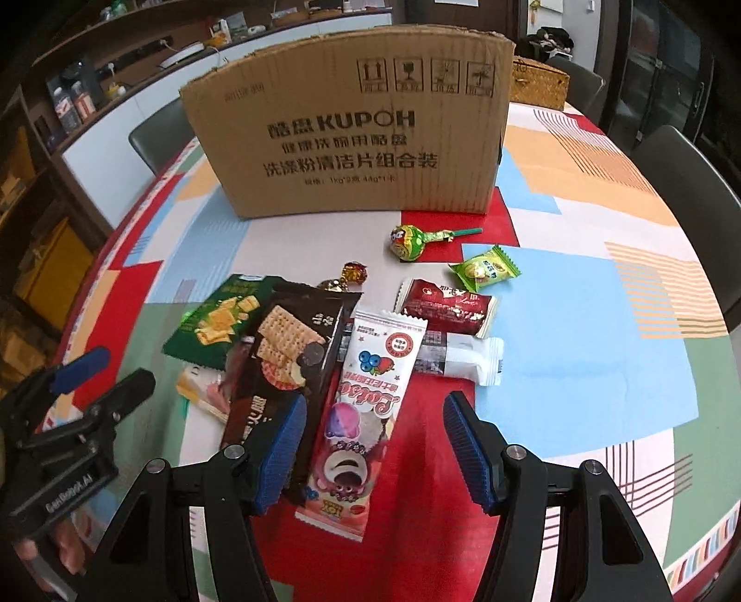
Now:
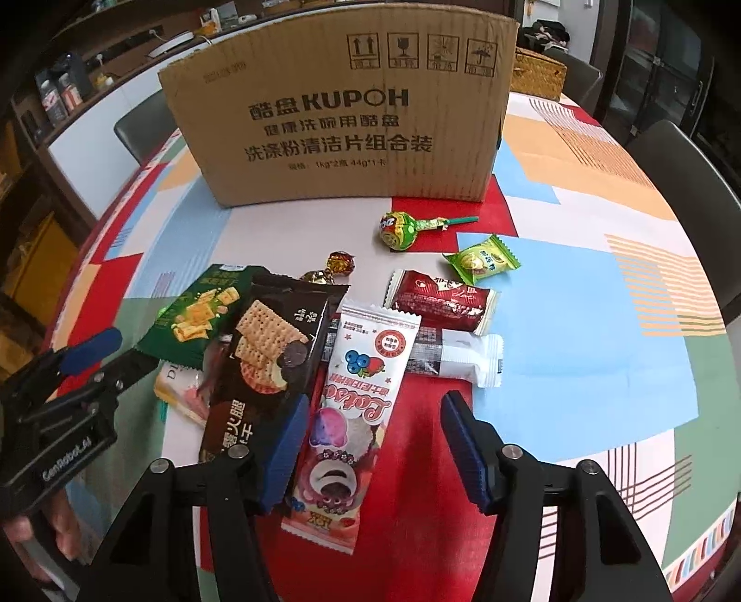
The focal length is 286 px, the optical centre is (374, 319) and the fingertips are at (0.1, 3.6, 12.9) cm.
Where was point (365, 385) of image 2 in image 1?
[376, 382]
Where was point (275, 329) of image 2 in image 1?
[295, 331]
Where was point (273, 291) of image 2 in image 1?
[292, 297]
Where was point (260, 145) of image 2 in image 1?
[277, 162]
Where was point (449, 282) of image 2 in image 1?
[453, 290]
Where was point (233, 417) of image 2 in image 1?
[253, 411]
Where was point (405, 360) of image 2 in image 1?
[413, 360]
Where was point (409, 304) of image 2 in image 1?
[416, 309]
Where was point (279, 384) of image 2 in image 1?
[298, 381]
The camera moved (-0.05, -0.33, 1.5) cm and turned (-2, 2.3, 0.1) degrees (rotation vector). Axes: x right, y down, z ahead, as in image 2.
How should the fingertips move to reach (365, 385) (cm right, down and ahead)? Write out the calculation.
Same point in image 1: (376, 382)
Lens distortion: small
With the camera's turn undone = (376, 382) rotated by (2, -2.3, -0.1) degrees = (365, 372)
Parallax in y = 372 - 385 = -13 px
Pixels from centre = 372 - 319 = 53 px
Depth = (focal length · move down - pixels from centre · move ahead) / parallax = (286 · (-0.33) - 53 · 1.5) / (-13) = (-94.38 - 79.5) / (-13) = -173.88 / (-13) = 13.4 cm
Right of the camera = (x - centre x) · depth / focal length = (365 - 374) · 13.4 / 286 = -0.4 cm
Down from the camera = (y - centre y) · depth / focal length = (385 - 319) · 13.4 / 286 = 3.1 cm
From the fingertips = (right, down, depth) - fingertips = (-0.4, 3.1, 13.4) - (0.1, 3.6, 12.9) = (-0.5, -0.5, 0.5) cm
Between the fingers? maybe
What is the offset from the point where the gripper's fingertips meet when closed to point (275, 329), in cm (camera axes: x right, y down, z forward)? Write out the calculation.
Same point in image 1: (295, 331)
Lens distortion: small
With the camera's turn undone = (295, 331) rotated by (2, -2.3, -0.1) degrees = (283, 321)
Parallax in x = 283 - 275 = 8 px, too small to triangulate
Depth by eye ≈ 13.6 cm
Right of the camera ≈ -4.9 cm
Down from the camera ≈ 0.5 cm
From the fingertips = (right, down, depth) - fingertips = (-4.9, 0.5, 13.6) - (0.1, 3.6, 12.9) = (-5.0, -3.1, 0.7) cm
Between the fingers? no
